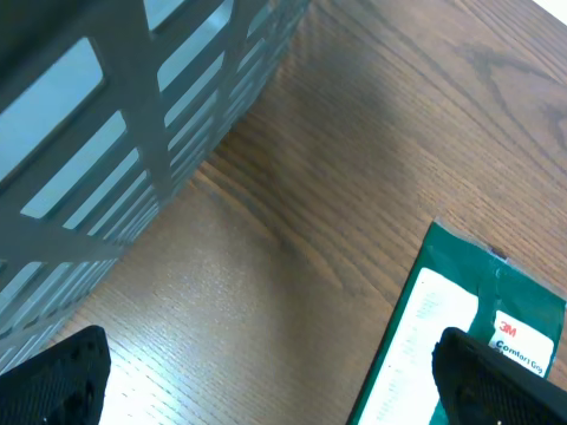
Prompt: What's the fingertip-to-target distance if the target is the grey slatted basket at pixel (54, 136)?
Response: 6.7 cm

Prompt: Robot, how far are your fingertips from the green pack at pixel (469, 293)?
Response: 26.5 cm

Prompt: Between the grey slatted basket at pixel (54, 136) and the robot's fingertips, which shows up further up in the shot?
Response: the grey slatted basket at pixel (54, 136)

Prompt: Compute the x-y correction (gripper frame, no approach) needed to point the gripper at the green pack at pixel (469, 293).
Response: 16.1 cm right, 11.9 cm down

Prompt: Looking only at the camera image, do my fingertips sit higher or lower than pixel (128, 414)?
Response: higher

